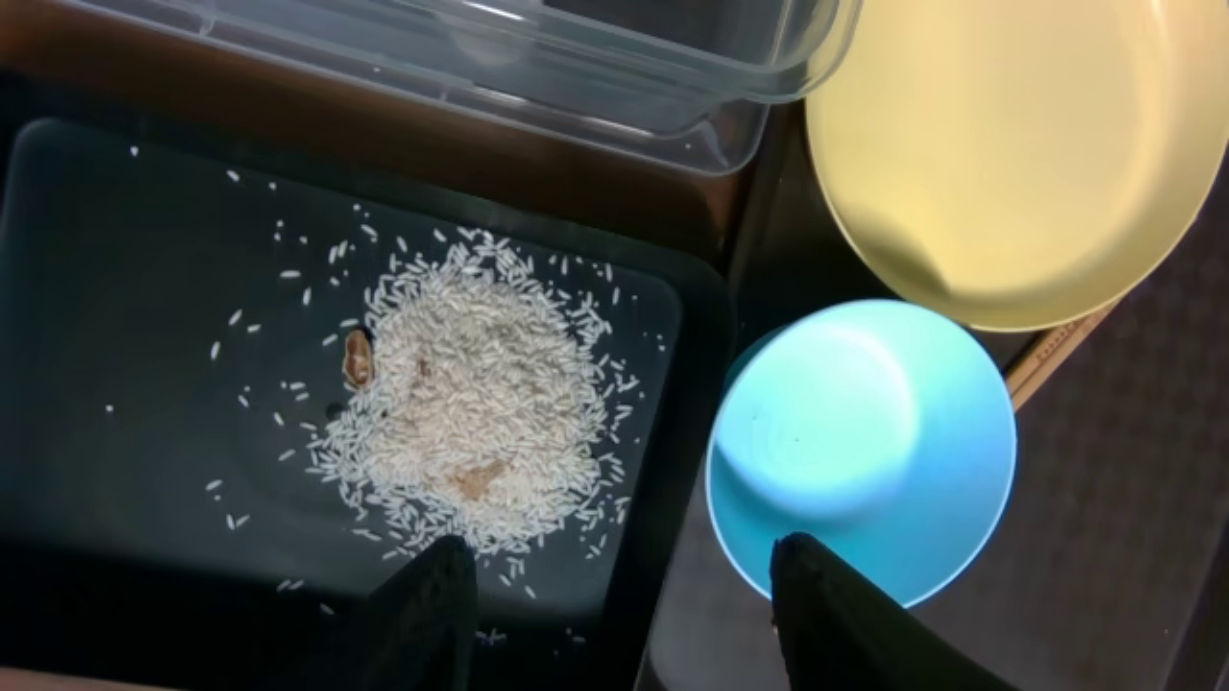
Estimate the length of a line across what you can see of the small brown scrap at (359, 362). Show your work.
Real size: about 2.2 cm
Endpoints: (359, 329), (359, 386)
Size in the image = 386 - 329 = 57 px
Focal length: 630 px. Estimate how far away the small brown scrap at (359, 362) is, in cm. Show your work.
Depth = focal length * real size / size in the image = 630 * 2.2 / 57 = 24.3 cm
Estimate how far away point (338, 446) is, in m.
0.244
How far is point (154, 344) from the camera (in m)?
0.230
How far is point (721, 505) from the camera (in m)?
0.243
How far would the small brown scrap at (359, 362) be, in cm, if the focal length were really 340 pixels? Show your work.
Depth = focal length * real size / size in the image = 340 * 2.2 / 57 = 13.1 cm
